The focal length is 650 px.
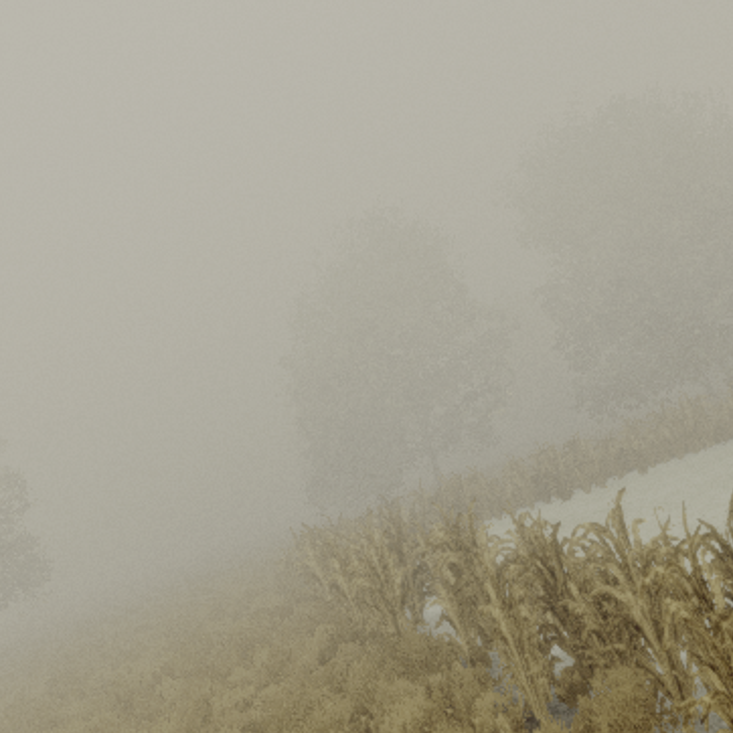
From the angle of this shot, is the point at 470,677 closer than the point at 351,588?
Yes

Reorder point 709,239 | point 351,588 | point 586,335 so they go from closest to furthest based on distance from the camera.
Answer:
point 351,588 → point 709,239 → point 586,335

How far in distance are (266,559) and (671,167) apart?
89.9 ft

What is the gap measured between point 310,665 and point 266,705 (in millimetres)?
2323

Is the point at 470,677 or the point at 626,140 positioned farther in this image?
the point at 626,140

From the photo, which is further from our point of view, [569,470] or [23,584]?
[23,584]

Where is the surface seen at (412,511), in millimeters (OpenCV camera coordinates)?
(1368, 4636, 21188)

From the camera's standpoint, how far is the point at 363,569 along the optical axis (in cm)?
994

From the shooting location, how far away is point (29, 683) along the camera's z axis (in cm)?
1695

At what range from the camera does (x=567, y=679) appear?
7.11m

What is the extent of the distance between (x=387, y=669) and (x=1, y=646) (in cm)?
3243

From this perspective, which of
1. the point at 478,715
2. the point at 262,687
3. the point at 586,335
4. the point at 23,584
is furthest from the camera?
the point at 586,335

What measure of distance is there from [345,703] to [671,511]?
40.2 ft

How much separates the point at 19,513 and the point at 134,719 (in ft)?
69.7

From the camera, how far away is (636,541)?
24.3 ft
